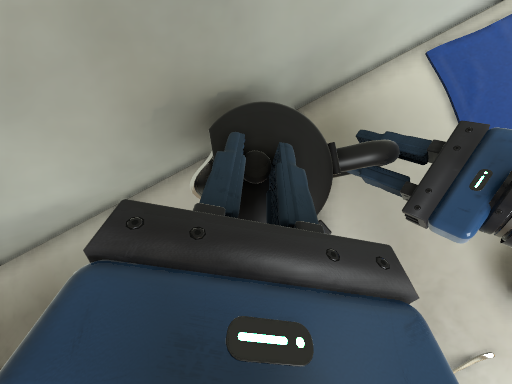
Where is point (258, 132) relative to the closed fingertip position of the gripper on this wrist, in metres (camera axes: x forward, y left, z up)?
(0.018, -0.001, 0.021)

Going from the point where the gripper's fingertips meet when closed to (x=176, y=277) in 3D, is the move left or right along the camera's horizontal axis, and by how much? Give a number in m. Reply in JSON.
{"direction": "left", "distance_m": 0.021}

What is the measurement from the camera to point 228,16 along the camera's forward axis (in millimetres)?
163

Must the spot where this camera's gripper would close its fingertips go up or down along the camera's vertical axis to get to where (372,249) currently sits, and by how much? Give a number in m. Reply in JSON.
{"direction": "down", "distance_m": 0.047}

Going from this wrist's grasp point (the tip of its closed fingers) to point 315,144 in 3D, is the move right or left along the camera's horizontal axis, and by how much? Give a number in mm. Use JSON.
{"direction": "right", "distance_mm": 49}

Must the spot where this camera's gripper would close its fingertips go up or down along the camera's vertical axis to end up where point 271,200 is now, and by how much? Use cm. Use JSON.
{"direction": "down", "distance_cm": 3.3}

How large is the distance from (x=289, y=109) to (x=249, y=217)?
0.323ft

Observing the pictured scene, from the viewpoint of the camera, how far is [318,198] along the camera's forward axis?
175 mm

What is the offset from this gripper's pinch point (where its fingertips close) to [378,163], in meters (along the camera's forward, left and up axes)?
(0.040, -0.112, -0.001)

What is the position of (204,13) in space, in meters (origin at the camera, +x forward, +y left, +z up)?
(0.152, 0.038, 0.132)

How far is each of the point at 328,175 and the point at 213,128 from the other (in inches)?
4.13

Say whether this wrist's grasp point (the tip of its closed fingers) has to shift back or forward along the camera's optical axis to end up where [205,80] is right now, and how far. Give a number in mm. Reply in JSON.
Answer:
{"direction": "forward", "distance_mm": 69}

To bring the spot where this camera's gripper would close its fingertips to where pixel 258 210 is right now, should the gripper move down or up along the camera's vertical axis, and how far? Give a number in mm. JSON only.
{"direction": "down", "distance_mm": 42}

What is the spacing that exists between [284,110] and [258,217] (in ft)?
0.307

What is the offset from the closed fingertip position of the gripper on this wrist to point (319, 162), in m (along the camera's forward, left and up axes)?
(0.024, -0.053, -0.002)

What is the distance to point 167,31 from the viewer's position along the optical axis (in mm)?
153

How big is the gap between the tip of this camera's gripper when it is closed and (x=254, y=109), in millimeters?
47

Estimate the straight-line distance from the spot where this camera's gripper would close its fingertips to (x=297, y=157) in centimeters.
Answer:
3.9

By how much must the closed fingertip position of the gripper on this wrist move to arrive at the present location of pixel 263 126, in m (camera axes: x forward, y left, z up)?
(0.019, -0.005, 0.027)

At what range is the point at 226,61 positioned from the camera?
0.207 meters
